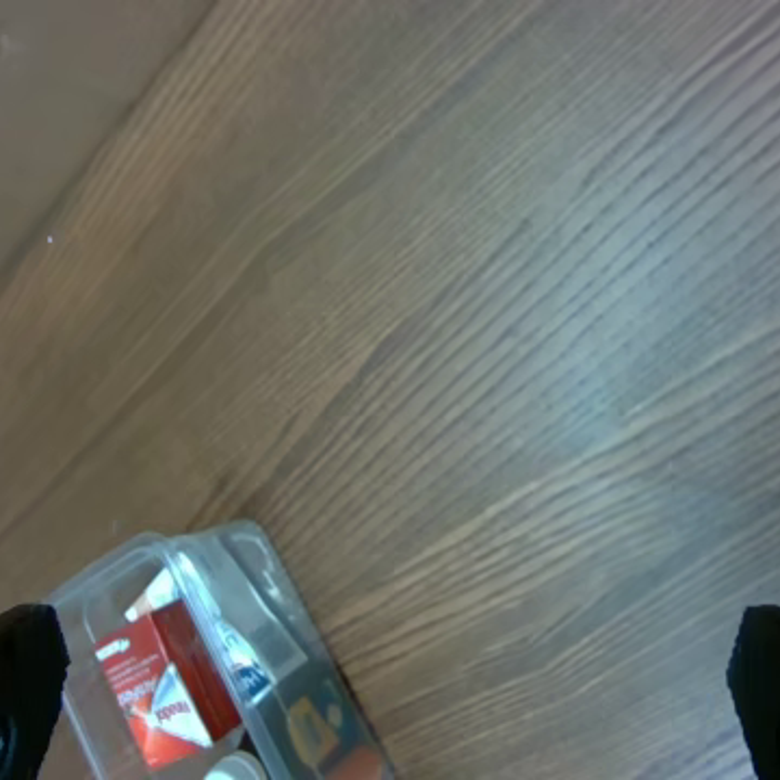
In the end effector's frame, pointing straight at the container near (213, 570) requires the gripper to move down.
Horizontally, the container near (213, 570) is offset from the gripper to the left.
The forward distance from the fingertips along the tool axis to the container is 28.8 cm.
